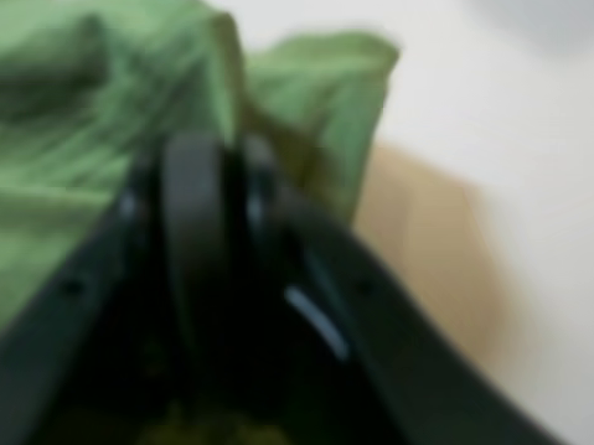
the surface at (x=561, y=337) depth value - 18.2 centimetres
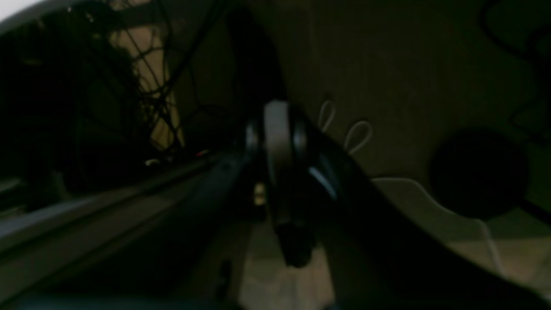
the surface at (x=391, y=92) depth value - 30.8 centimetres
